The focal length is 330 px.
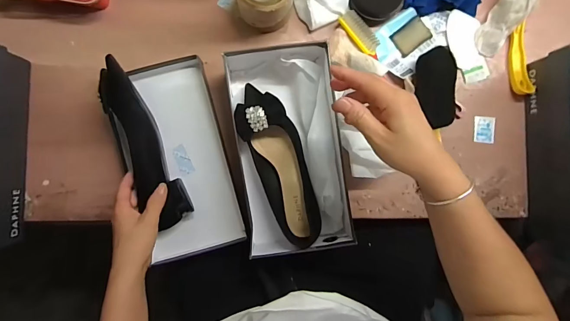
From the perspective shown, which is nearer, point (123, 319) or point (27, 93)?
point (123, 319)

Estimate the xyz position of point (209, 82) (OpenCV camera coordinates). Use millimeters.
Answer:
(-126, -131, 557)

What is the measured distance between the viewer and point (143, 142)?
0.490 m

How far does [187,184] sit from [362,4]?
1.352ft

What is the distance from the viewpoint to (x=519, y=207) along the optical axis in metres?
0.573

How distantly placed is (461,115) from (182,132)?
473mm

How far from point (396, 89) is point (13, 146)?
0.566 m

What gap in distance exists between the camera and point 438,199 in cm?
33.6

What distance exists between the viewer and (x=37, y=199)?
1.790 feet

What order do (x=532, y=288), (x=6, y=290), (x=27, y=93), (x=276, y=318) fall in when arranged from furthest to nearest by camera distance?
1. (x=6, y=290)
2. (x=27, y=93)
3. (x=276, y=318)
4. (x=532, y=288)

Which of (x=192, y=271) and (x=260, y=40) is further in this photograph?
(x=192, y=271)

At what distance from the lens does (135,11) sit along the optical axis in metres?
0.559

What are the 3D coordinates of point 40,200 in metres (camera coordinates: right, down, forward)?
(-0.399, 0.065, 0.545)

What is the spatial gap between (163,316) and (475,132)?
2.074ft

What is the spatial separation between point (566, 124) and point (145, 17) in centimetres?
67.9

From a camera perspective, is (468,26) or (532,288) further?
(468,26)

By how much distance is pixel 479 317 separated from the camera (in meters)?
0.361

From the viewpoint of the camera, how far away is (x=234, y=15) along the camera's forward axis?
555mm

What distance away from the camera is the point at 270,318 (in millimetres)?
400

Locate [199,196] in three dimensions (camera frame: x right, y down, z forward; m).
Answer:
(-0.144, 0.061, 0.563)

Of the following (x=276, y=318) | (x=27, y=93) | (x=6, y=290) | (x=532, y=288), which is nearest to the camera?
(x=532, y=288)

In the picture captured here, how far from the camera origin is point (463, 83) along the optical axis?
57.1 centimetres

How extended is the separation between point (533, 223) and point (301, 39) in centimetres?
55.3
